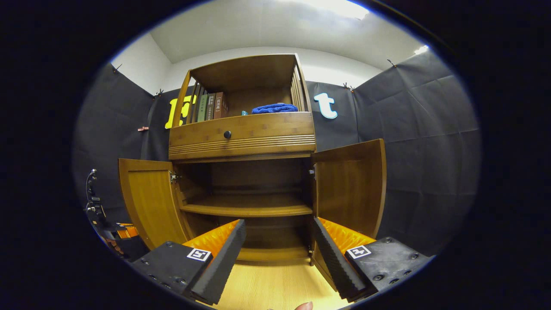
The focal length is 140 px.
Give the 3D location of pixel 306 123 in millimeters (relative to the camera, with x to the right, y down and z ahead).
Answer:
(107, -138, 470)

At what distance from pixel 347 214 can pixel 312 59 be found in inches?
72.65

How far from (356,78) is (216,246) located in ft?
6.713

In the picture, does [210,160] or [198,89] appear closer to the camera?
[210,160]

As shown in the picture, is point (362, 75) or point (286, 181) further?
point (362, 75)

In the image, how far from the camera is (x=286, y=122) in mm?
469

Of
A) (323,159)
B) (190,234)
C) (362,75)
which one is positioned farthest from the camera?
(362,75)

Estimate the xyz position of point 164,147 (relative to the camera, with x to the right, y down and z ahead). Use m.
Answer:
(-0.900, -0.098, 0.842)

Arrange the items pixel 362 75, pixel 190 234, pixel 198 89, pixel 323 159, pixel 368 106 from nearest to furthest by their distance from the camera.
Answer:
pixel 323 159 → pixel 190 234 → pixel 198 89 → pixel 368 106 → pixel 362 75

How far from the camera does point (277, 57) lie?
546mm

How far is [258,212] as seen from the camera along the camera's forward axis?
19.36 inches

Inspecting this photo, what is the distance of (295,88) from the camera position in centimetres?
71.6

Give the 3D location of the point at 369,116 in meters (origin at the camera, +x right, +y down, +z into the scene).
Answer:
(0.849, -0.432, 1.006)

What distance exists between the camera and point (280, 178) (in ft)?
3.016

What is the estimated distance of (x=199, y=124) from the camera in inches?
18.05

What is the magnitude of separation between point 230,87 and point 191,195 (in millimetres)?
816

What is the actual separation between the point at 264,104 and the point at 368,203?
917 millimetres

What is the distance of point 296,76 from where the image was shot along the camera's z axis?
651 mm

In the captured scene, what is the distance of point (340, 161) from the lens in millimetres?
295

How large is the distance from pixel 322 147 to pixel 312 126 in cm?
67.1

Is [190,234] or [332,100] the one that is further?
[332,100]

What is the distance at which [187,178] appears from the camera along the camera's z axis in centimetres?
56.6

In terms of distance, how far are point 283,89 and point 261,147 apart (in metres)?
0.727
